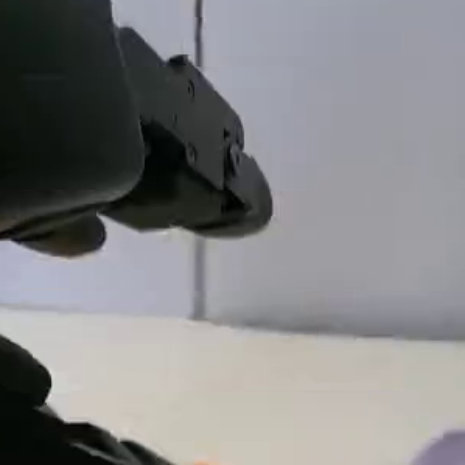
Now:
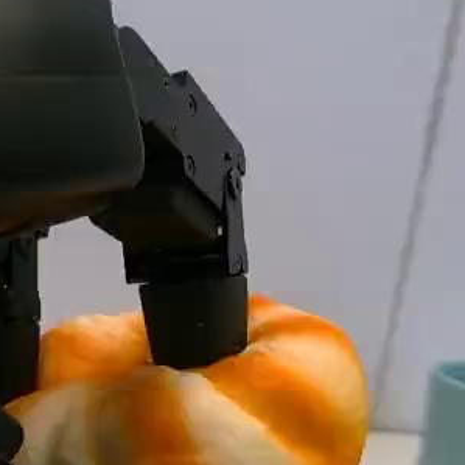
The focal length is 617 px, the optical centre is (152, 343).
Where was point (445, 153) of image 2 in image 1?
out of view
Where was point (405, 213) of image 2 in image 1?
out of view
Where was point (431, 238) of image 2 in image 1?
out of view
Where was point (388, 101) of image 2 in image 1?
out of view
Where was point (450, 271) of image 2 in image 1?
out of view
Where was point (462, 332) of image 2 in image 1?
out of view
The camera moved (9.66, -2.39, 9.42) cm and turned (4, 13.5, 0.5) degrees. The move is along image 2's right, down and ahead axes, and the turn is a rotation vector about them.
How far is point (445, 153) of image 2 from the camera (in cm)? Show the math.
In image 1: out of view, so can't triangulate
Depth by eye ≈ 41.7 cm
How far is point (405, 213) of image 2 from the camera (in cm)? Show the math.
In image 1: out of view, so can't triangulate
Depth by eye ≈ 43.3 cm
